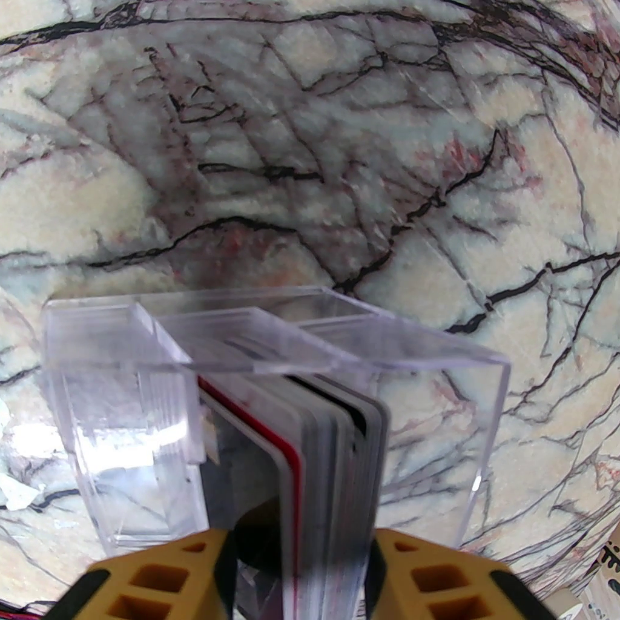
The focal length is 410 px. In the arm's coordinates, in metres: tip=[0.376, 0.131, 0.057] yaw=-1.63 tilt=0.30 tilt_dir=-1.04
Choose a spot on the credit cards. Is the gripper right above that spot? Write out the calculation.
Credit cards: at (327, 448)
Spot straight below the gripper: (312, 514)
Error right in the picture ≈ 0.000 m
Error up in the picture ≈ 0.029 m
Picture right, in the arm's axes = (cos(yaw), sin(yaw)) = (cos(-1.63), sin(-1.63)) = (-0.059, -0.998)
Picture up, in the arm's axes = (-sin(yaw), cos(yaw)) = (0.998, -0.059)
Move = error right × picture right + error up × picture up = 0.000 × (-0.059, -0.998) + 0.029 × (0.998, -0.059) = (0.029, -0.002) m
New position = tip + move = (0.376, 0.131) + (0.029, -0.002) = (0.405, 0.129) m
Distance to move = √(0.029² + (-0.002)²) = 0.029 m
Lined up (within 0.02 m)? 0.029 ≥ 0.02, so no
